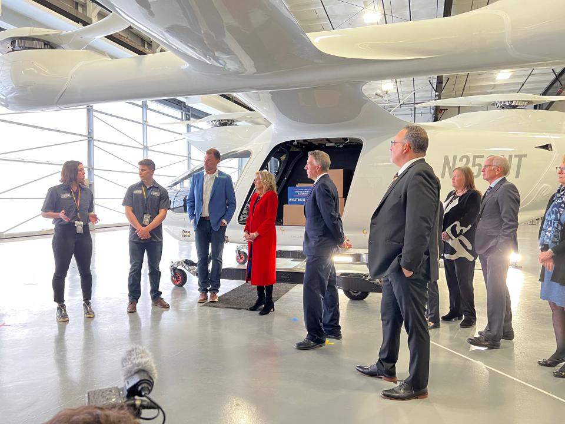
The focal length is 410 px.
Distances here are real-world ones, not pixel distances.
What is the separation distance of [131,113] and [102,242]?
7.12 m

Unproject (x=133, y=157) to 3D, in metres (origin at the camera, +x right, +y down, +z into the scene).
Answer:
(-5.90, -2.16, 16.14)

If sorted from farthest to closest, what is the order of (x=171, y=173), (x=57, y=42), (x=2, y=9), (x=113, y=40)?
(x=171, y=173)
(x=113, y=40)
(x=2, y=9)
(x=57, y=42)

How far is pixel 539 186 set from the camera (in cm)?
516

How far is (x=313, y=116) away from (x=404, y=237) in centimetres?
287

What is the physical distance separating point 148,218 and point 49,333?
1.37 m

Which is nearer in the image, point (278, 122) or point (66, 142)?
point (278, 122)

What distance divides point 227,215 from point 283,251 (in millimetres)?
1442

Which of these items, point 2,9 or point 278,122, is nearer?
point 278,122

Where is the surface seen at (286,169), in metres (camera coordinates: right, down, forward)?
(0.07, -0.66, 6.26)

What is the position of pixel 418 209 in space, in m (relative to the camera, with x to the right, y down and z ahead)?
(0.78, -0.02, 2.32)

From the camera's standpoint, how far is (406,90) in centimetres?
1777

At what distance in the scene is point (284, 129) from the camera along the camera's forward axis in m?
5.40

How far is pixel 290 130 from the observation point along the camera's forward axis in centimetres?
537

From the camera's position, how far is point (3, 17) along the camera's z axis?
29.8 feet

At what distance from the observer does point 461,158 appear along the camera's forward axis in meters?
4.98

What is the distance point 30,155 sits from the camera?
12062 millimetres

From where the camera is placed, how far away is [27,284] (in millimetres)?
5547

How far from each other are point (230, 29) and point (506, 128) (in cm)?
439

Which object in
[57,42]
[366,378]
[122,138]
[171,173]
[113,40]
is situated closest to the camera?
[366,378]

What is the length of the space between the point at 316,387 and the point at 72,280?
4671 millimetres

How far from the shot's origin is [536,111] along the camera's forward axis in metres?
5.63
